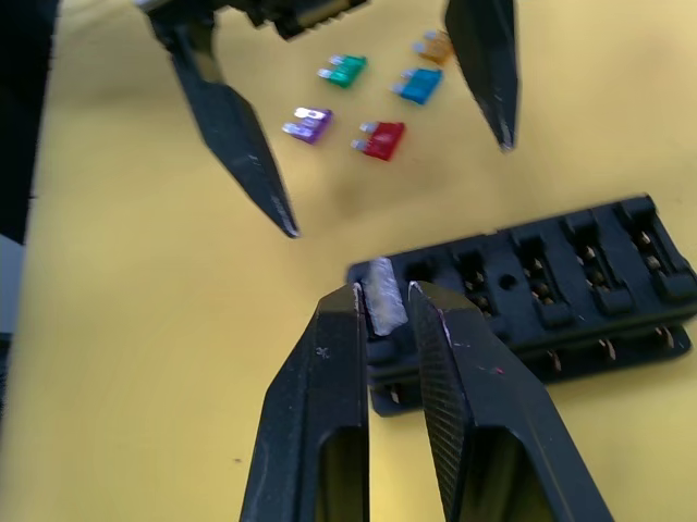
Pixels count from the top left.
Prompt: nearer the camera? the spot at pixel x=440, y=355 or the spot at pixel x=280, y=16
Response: The spot at pixel x=440, y=355

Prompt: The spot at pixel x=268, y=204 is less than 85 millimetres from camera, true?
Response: No

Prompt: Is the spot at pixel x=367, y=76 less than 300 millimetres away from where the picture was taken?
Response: Yes

